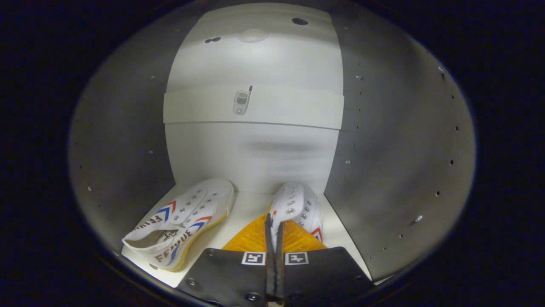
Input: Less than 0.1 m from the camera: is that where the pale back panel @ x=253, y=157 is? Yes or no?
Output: no
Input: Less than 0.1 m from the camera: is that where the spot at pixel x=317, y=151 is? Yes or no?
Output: no
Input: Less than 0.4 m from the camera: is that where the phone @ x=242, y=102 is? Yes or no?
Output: yes
